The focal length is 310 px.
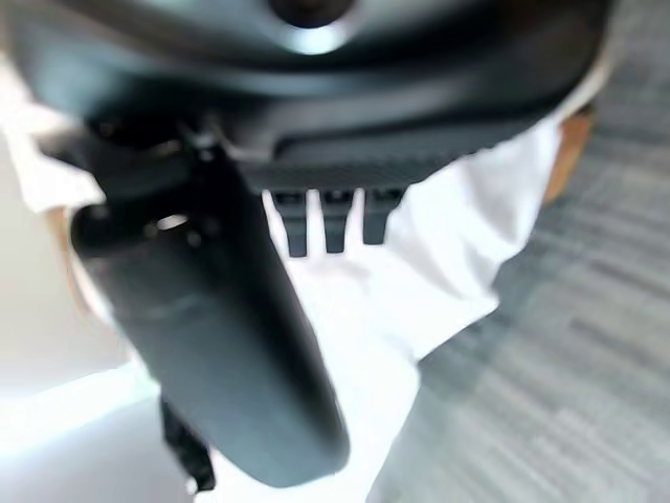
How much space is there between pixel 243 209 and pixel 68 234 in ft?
0.100

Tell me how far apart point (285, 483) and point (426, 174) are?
100 mm

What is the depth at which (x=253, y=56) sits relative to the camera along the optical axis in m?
0.054

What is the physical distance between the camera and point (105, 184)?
0.188ft

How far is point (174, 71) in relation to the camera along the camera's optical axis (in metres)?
0.052

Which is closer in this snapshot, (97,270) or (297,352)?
(97,270)

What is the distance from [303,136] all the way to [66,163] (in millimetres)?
47

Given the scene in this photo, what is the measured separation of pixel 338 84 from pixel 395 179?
35mm

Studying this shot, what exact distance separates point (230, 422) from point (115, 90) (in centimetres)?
7.4

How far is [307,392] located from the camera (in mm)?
84

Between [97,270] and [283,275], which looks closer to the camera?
[97,270]

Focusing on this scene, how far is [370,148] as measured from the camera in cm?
6.8

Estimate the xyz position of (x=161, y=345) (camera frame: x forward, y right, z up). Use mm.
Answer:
(66, -36, -17)

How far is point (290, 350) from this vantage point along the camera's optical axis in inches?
3.02

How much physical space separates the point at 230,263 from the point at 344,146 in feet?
0.112

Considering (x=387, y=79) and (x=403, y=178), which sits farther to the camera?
(x=403, y=178)

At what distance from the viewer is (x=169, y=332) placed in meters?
0.064

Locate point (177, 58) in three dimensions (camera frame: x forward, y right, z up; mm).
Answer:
(53, -26, 34)

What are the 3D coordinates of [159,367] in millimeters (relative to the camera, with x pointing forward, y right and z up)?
(69, -38, -23)

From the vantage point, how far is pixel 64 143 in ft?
0.197

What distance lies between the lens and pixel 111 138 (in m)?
0.058
